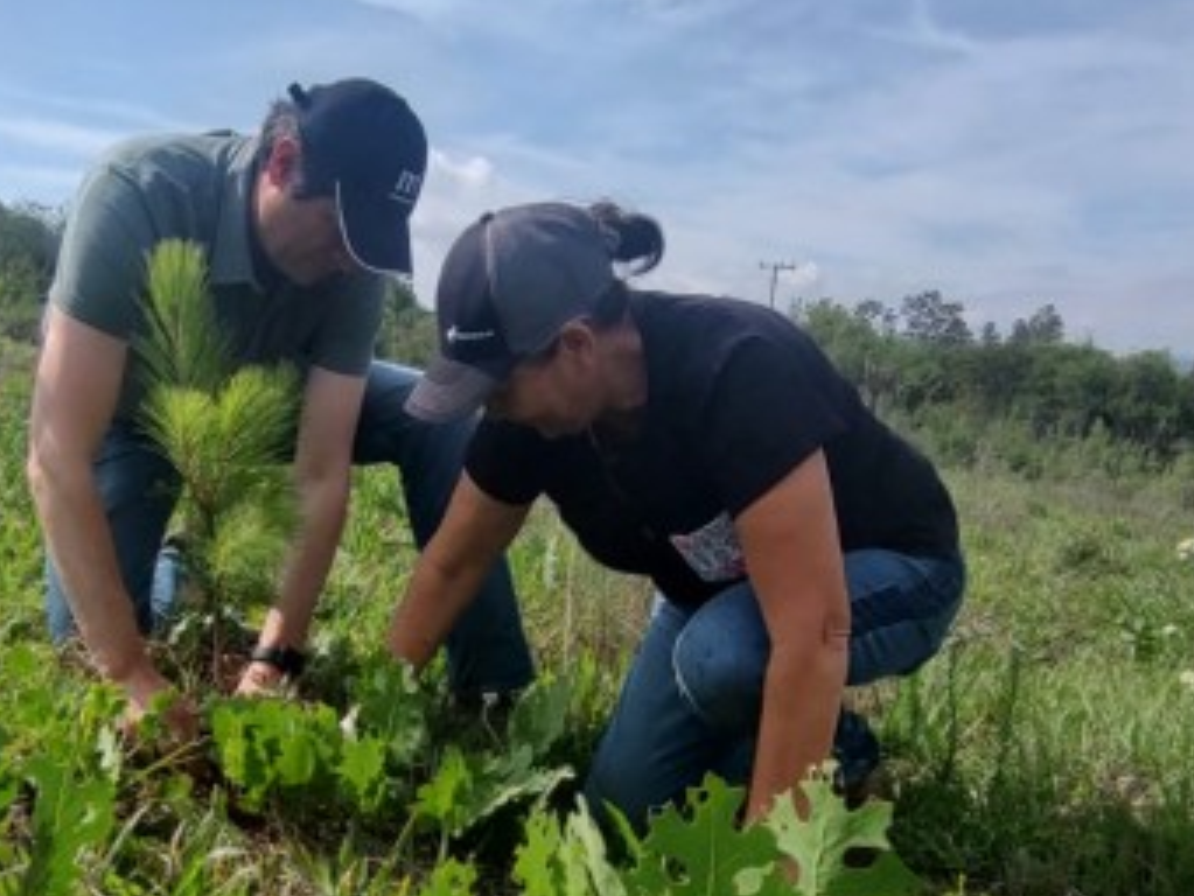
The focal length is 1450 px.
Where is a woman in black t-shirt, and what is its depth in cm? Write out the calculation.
Position in the image: (681, 505)
Edge pixels: (463, 232), (877, 764)
Apparent span = √((877 - 463)² + (764 - 232)²) = 674 px
Physical span ≈ 77.7 cm
Distance = focal length × physical span / apparent span = 1450 × 77.7 / 674 = 167.2 cm
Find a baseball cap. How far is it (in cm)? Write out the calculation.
Position in the image: (509, 299)
Edge pixels: (414, 414), (582, 208)
Apparent span = √((582 - 414)² + (414 - 208)²) = 266 px
Physical span ≈ 28.5 cm
Distance = focal length × physical span / apparent span = 1450 × 28.5 / 266 = 155.4 cm
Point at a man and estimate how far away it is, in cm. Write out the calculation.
Position in the image: (271, 302)
Edge pixels: (145, 708), (292, 85)
Apparent span = √((292 - 145)² + (708 - 85)²) = 640 px
Physical span ≈ 79.5 cm
Distance = focal length × physical span / apparent span = 1450 × 79.5 / 640 = 180.1 cm
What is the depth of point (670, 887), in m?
1.067
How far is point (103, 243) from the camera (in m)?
1.734
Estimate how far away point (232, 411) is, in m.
1.451
